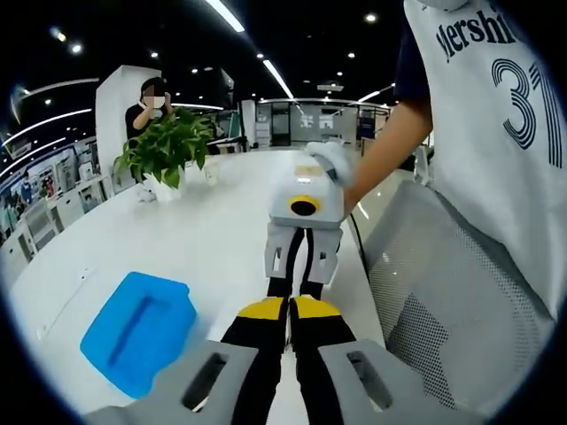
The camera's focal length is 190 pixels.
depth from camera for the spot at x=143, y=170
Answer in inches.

20.2

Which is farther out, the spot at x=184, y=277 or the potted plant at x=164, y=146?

potted plant at x=164, y=146

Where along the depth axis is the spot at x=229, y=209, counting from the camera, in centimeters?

53.0

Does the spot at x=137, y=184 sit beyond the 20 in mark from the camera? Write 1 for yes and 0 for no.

1

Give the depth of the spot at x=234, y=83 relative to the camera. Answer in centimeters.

160.8

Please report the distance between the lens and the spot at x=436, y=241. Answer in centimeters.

19.8

